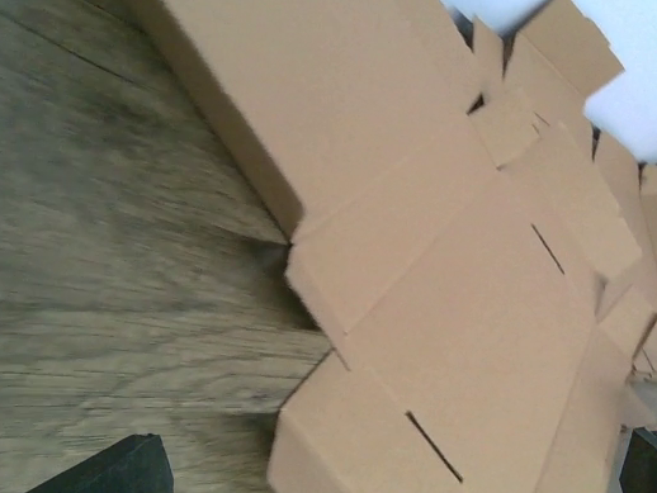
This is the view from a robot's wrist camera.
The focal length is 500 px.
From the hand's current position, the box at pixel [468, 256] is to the right.
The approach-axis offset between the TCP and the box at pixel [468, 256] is 28.8 centimeters.
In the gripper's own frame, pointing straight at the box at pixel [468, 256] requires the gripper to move down.
